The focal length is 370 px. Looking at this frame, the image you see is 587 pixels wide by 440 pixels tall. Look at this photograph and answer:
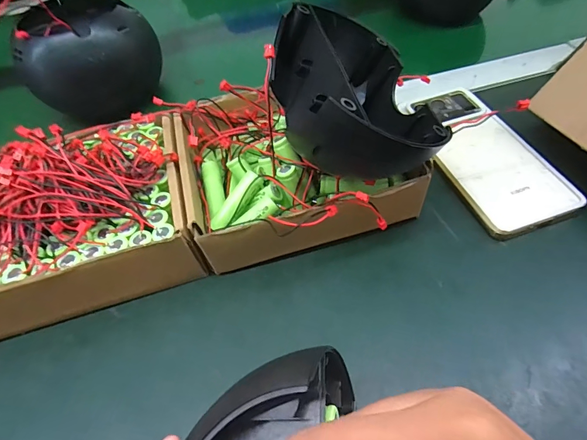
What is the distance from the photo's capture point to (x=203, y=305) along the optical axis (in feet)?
0.865

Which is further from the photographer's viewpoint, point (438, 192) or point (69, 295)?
point (438, 192)

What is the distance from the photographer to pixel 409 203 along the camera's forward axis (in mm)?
255

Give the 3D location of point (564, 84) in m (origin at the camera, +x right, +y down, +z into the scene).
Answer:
(0.205, -0.102, 0.271)

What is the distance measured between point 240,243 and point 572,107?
26.3 centimetres

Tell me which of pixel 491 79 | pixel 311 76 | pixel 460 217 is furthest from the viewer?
pixel 491 79

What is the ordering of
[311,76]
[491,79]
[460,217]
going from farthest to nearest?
[491,79]
[460,217]
[311,76]

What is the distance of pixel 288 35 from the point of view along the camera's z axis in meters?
0.245

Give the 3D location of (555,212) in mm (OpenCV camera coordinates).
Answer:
(188, -6, 257)

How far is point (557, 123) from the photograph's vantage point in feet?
0.903

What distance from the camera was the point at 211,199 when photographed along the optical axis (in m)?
0.280

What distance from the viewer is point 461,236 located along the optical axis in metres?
0.271

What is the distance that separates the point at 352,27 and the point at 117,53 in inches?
9.25

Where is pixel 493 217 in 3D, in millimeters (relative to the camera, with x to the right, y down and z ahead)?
(146, -2, 264)

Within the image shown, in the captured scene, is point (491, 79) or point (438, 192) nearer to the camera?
point (438, 192)

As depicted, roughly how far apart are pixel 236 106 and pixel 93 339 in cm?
20.5

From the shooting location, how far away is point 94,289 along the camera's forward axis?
0.826 ft

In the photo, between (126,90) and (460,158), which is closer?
(460,158)

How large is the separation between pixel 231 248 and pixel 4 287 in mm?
130

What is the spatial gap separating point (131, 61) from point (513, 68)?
1.303 ft

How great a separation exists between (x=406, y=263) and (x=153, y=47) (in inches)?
13.65

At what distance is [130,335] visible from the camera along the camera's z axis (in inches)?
10.11

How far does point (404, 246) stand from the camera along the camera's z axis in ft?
0.883
